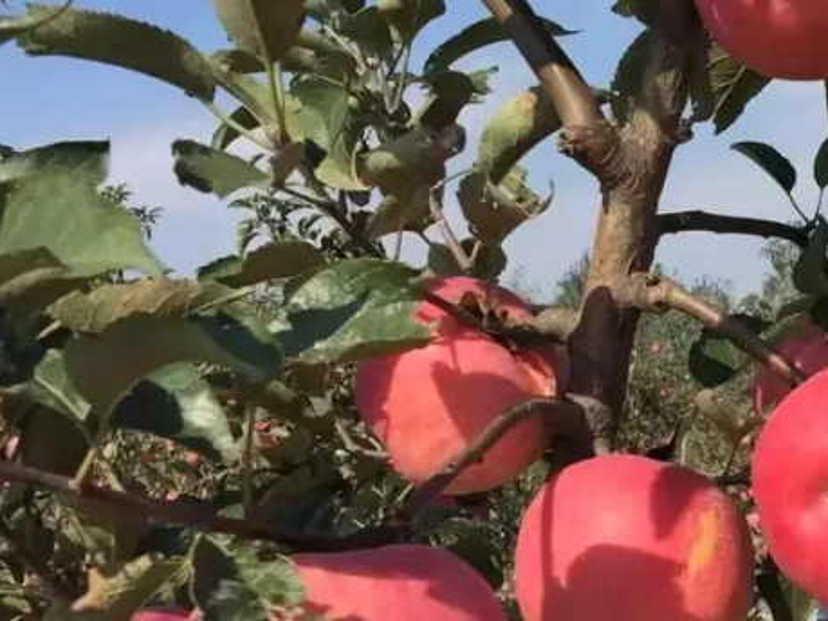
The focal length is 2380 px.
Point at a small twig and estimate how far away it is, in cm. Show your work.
Position in the image: (496, 432)
Opposite edges: (412, 495), (570, 399)
Span in the image = sqrt((570 - 412)^2 + (495 - 399)^2) = 185 px
True span ≈ 5.8 cm
Depth = focal length * true span / span in the image = 2380 * 5.8 / 185 = 74.6 cm
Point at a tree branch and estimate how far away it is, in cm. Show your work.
Position in the image: (713, 320)
Opposite edges: (639, 280), (801, 374)
Span in the image = sqrt((801 - 639)^2 + (374 - 280)^2) = 187 px
True span ≈ 6.2 cm
Depth = focal length * true span / span in the image = 2380 * 6.2 / 187 = 78.9 cm
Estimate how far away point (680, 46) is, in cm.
81.7
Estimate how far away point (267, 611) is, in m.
0.611
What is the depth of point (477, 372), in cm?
81.0
